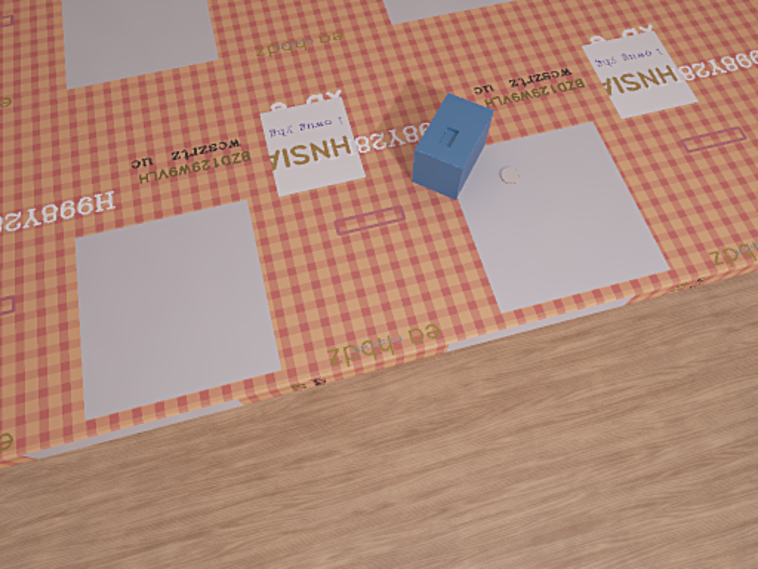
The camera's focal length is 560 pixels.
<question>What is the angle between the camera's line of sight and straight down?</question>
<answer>24 deg</answer>
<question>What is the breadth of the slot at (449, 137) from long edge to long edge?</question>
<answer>0.012 m</answer>
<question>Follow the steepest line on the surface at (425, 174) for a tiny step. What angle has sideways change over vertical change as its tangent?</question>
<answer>0 deg</answer>
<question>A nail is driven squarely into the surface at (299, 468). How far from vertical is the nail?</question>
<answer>0 deg</answer>
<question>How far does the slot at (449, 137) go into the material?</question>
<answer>0.004 m</answer>
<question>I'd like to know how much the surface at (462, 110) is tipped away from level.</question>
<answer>0 deg</answer>
